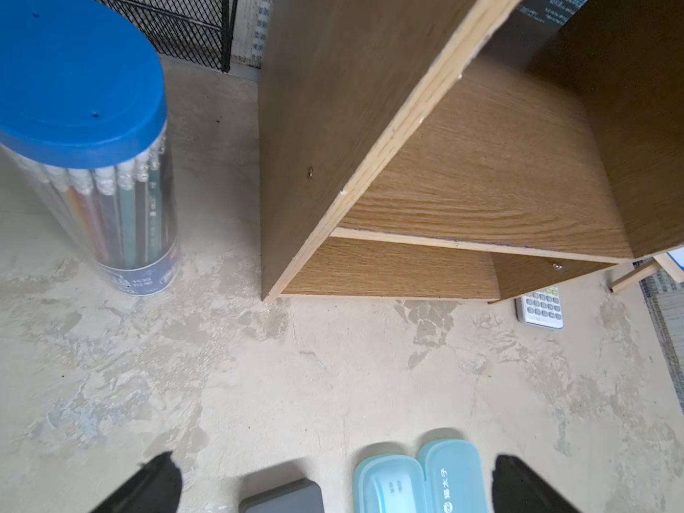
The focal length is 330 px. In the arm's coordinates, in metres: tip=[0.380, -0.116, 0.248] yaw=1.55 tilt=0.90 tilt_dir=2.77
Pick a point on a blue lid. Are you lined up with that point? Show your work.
Blue lid: at (89, 151)
Going straight down, the gripper lands at: (239, 436)
Gap right in the picture ≈ -0.090 m
Gap up in the picture ≈ 0.103 m
Picture right, in the arm's axes = (cos(yaw), sin(yaw)) = (cos(1.55), sin(1.55)) = (0.021, 1.000)
Picture up, in the arm's axes = (-sin(yaw), cos(yaw)) = (-1.000, 0.021)
Move = gap right × picture right + gap up × picture up = -0.090 × (0.021, 1.000) + 0.103 × (-1.000, 0.021) = (-0.105, -0.088) m
New position = tip + move = (0.380, -0.116) + (-0.105, -0.088) = (0.275, -0.204) m
Length of the move = √((-0.105)² + (-0.088)²) = 0.137 m
Lined up (within 0.02 m)? 0.137 ≥ 0.02, so no
